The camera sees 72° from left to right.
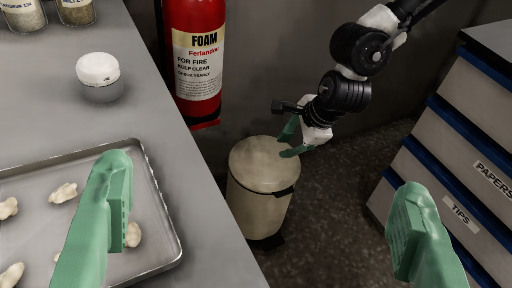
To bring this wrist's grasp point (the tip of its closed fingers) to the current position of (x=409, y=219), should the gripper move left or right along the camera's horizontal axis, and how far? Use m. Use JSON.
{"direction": "right", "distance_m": 0.059}

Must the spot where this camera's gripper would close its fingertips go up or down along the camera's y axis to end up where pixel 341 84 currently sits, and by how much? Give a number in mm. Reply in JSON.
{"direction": "up", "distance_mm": 126}

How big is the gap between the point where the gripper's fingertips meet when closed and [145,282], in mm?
279

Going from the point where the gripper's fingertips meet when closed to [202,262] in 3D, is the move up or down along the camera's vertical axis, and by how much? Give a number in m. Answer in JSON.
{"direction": "down", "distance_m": 0.113}

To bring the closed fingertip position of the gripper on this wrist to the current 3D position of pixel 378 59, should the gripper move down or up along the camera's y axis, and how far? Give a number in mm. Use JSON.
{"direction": "up", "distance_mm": 161}

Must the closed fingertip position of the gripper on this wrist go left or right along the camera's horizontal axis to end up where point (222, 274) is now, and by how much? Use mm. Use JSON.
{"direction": "left", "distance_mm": 42}

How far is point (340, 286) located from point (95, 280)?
4.456 feet

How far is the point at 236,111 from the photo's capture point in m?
1.305

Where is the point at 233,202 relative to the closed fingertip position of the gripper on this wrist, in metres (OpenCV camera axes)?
(-0.084, 0.183, 1.083)

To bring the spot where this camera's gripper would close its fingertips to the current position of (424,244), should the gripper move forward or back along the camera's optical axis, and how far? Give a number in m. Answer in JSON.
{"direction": "back", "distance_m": 0.040}

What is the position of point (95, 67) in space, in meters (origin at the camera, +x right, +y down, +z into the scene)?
(-0.241, -0.115, 0.530)

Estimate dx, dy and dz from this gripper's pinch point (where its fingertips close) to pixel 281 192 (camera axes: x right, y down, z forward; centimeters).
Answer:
(7.8, 13.1, 95.8)

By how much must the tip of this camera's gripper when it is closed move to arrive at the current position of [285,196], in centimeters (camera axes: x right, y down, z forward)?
(9.6, 15.3, 102.3)

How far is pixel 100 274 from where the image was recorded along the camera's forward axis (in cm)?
11.6

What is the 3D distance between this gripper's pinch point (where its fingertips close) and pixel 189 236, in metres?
0.284

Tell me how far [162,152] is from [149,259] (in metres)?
0.163

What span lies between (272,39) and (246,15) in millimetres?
142

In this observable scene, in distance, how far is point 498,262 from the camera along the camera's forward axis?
0.993 metres

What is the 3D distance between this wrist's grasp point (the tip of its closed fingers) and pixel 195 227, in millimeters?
288

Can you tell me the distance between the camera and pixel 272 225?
1.318 m
